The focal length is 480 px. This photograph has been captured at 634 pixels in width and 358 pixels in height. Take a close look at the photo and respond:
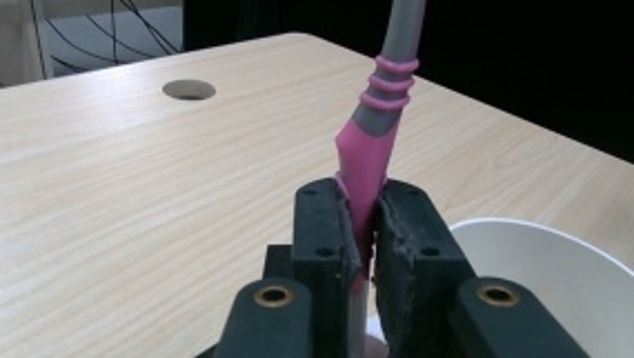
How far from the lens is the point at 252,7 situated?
1.279 meters

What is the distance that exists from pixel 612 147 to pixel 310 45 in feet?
1.653

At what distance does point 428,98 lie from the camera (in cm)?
53.0

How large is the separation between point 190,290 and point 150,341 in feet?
0.117

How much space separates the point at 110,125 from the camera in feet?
1.263

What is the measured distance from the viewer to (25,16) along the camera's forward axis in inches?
56.15

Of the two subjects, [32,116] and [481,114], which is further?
[481,114]

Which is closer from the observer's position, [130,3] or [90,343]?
[90,343]

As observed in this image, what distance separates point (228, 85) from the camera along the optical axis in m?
0.482

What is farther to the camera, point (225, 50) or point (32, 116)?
point (225, 50)

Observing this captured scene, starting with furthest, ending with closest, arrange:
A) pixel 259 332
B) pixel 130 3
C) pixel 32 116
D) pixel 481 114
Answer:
pixel 130 3, pixel 481 114, pixel 32 116, pixel 259 332

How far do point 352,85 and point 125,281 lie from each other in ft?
1.146

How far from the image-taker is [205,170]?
1.149 ft

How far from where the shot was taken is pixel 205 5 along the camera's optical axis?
1.403 meters

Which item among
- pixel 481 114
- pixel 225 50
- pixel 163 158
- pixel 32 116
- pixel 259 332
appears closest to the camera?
pixel 259 332

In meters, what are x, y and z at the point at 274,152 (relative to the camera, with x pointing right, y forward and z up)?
(-0.034, 0.387, 0.021)

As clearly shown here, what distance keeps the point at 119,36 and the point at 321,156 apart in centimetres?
159.4

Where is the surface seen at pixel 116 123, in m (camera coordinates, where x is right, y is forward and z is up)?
(-0.161, 0.389, 0.045)

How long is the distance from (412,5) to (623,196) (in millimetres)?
409

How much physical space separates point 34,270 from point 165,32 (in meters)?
1.738

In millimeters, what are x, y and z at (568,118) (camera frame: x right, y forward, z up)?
(408, 778, 98)

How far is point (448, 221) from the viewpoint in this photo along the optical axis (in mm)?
340

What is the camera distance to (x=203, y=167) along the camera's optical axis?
353mm
